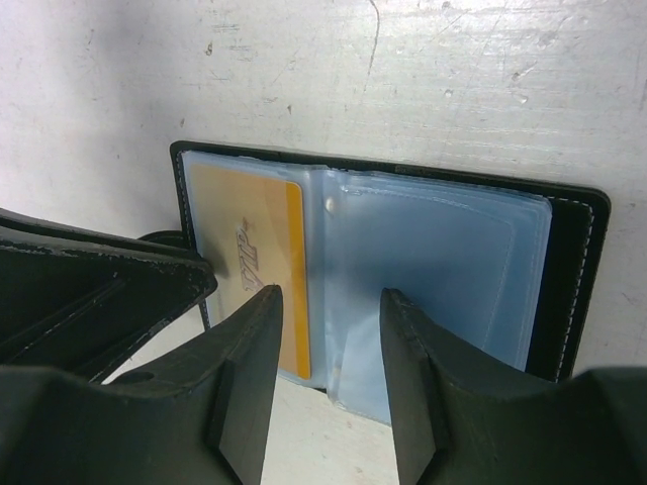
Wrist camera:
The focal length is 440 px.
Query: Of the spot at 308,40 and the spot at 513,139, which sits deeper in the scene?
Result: spot at 308,40
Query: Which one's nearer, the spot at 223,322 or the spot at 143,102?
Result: spot at 223,322
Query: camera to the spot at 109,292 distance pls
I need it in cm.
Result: 15.5
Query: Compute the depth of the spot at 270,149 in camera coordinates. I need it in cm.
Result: 15.9
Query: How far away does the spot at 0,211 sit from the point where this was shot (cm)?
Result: 15.4
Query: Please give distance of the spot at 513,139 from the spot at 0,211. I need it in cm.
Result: 16.7
